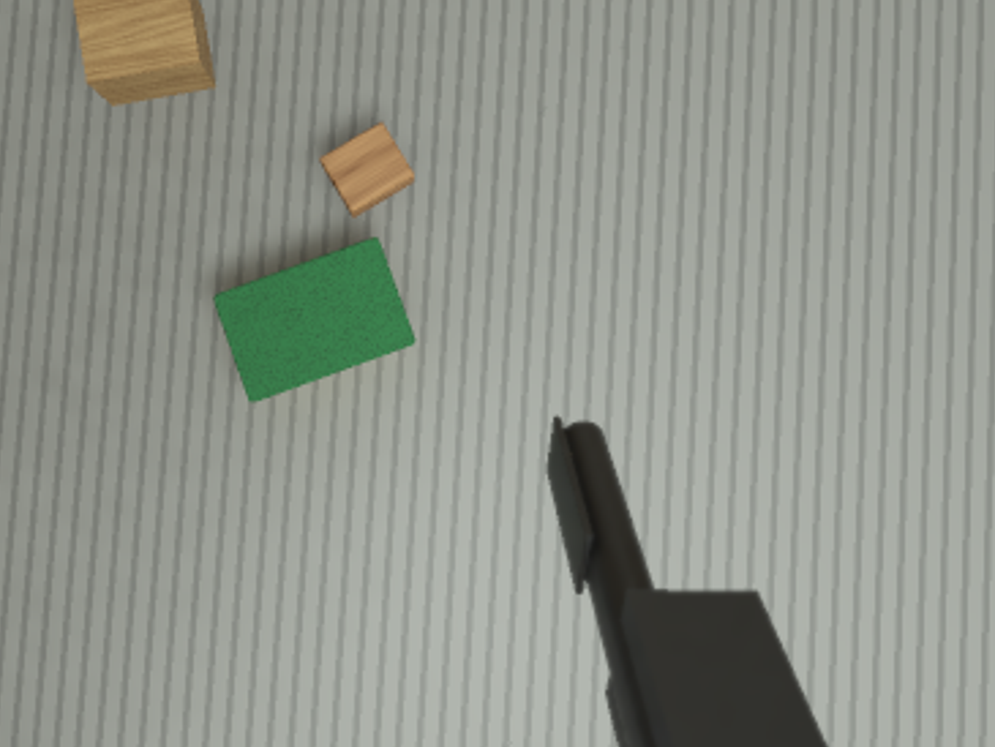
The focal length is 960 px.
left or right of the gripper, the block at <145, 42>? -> Left.
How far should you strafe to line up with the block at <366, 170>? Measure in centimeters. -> Right by 1.7 cm.
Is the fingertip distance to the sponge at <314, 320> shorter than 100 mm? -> Nope.
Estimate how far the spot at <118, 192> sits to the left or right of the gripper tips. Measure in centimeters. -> Left by 11.1 cm.
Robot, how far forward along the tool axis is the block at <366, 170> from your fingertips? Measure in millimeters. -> 299 mm.
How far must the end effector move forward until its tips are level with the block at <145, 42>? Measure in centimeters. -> 31.7 cm.
